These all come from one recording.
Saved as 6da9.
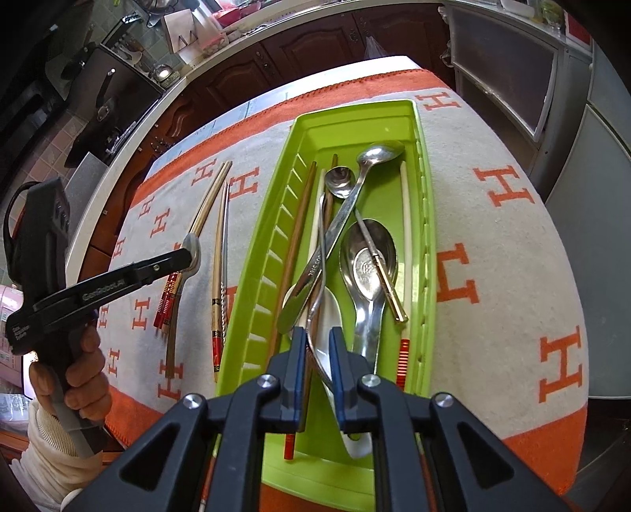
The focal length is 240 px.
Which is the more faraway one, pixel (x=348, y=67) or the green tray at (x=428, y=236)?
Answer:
Looks like pixel (x=348, y=67).
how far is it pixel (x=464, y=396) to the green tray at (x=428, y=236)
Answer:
Straight line: 10.3 cm.
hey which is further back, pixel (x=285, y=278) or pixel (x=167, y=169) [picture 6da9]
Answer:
Farther: pixel (x=167, y=169)
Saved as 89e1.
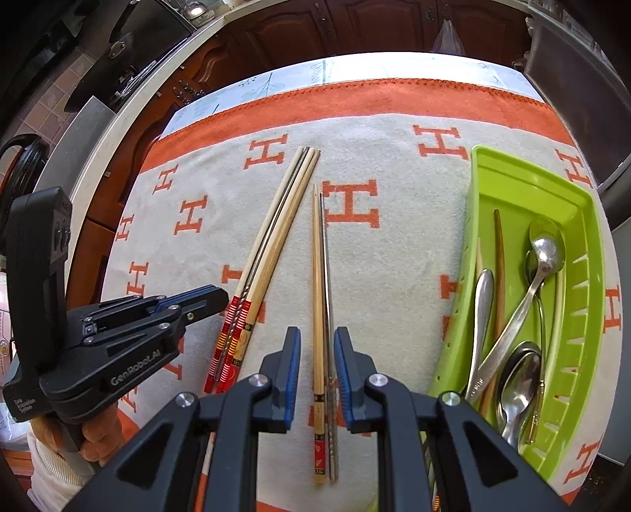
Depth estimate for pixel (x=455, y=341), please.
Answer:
The depth is 9.9 cm.
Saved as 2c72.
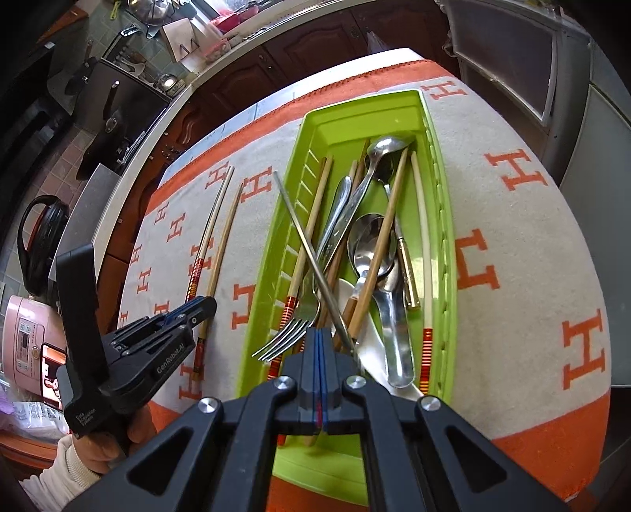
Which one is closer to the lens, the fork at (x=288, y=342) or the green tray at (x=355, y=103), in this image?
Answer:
That's the fork.
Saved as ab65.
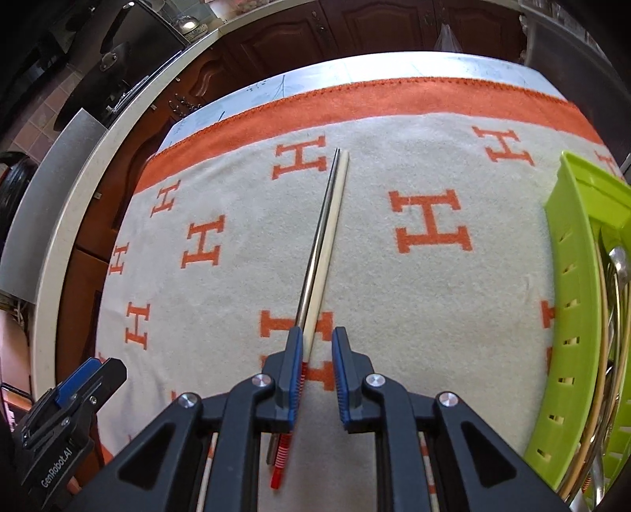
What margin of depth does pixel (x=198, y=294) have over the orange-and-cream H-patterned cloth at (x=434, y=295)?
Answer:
About 5.1 cm further away.
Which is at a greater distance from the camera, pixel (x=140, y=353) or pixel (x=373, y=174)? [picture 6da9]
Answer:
Pixel (x=140, y=353) is farther.
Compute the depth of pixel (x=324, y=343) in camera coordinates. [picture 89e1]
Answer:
That's 15.9 cm.
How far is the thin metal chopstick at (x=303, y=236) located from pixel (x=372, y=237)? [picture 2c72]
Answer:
~4.7 cm
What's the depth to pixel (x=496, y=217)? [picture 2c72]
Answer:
Maybe 13.8 cm.
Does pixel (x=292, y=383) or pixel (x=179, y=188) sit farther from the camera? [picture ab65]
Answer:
My answer is pixel (x=179, y=188).
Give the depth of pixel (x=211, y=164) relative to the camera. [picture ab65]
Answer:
Looks like 22.5 cm.
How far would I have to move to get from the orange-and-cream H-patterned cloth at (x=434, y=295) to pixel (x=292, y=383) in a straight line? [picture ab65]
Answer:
Roughly 8.8 cm.
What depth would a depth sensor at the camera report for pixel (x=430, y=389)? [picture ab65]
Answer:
Close to 10.5 cm.
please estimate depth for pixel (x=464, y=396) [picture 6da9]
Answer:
Around 11.5 cm.
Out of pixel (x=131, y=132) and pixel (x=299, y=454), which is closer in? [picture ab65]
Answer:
Pixel (x=299, y=454) is nearer.
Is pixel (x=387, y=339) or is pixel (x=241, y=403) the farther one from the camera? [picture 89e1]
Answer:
Pixel (x=387, y=339) is further away.
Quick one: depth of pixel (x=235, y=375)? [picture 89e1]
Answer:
Pixel (x=235, y=375) sits about 17.3 cm away.
